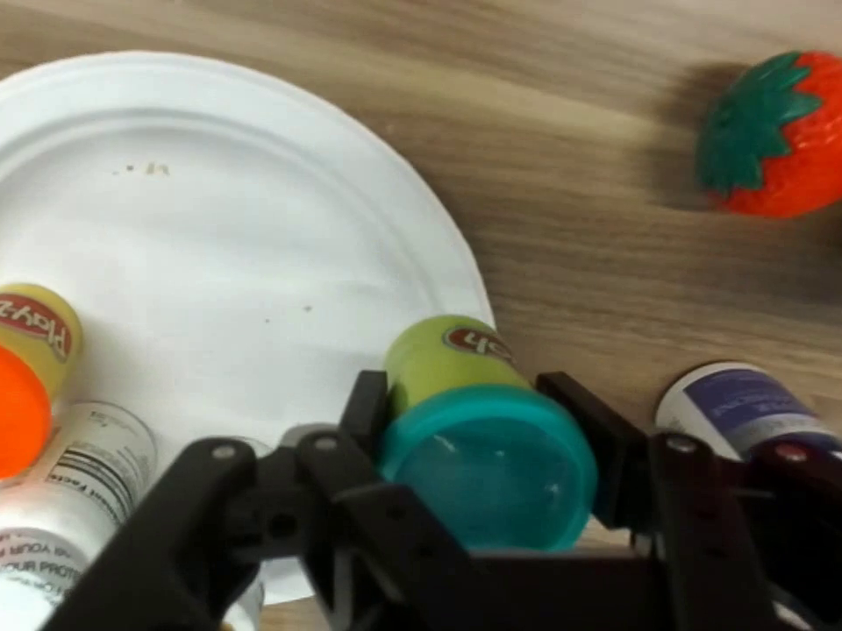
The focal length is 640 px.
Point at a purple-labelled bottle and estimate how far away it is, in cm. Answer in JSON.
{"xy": [737, 410], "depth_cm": 21.3}
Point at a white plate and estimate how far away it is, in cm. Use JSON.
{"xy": [175, 227], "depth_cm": 22.1}
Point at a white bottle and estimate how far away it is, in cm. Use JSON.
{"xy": [57, 514], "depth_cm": 19.9}
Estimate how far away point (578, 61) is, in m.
0.196
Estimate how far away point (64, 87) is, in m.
0.187
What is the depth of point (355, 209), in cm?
20.6
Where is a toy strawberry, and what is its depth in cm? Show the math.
Pixel: (802, 135)
Endpoints: (757, 64), (827, 205)
Apparent size = sqrt((827 - 757)**2 + (205 - 64)**2) = 157 px
True size ~ 4.3 cm
Depth = focal length * true size / apparent size = 640 * 4.3 / 157 = 17.5 cm
